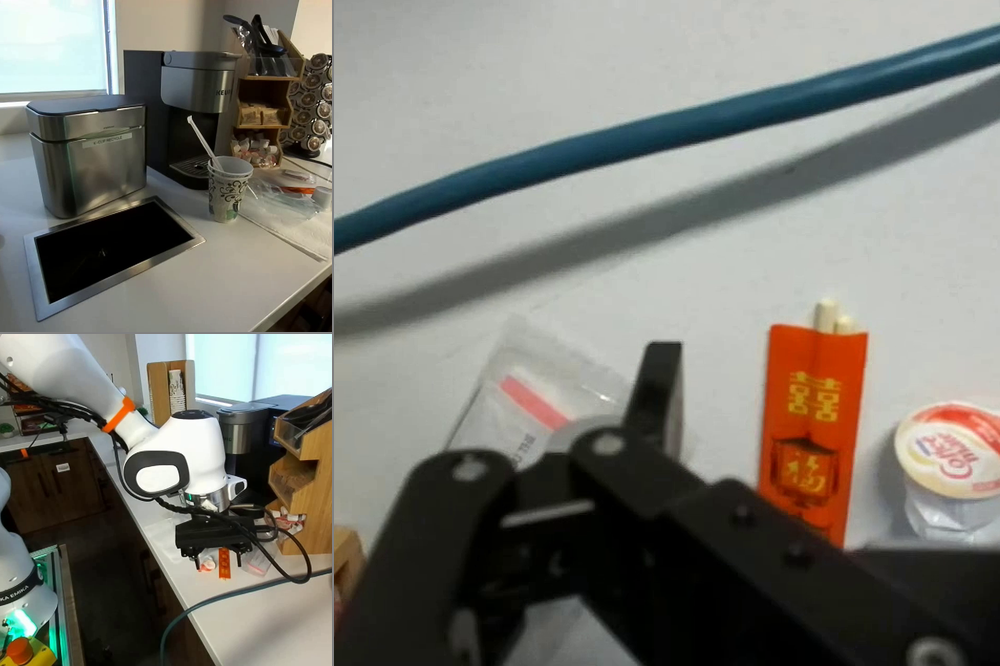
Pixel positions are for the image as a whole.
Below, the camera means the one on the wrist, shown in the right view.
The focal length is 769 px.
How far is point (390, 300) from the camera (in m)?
0.232
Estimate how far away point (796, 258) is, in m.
0.210
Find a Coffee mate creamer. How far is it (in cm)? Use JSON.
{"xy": [965, 468], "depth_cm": 19.8}
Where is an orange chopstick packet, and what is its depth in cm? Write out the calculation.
Pixel: (812, 425)
Endpoints: (763, 416), (858, 425)
Apparent size = √((858 - 763)² + (425 - 416)²) = 95 px
True size ≈ 2.8 cm
Depth = focal length · true size / apparent size = 769 · 2.8 / 95 = 22.7 cm
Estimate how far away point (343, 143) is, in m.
0.217
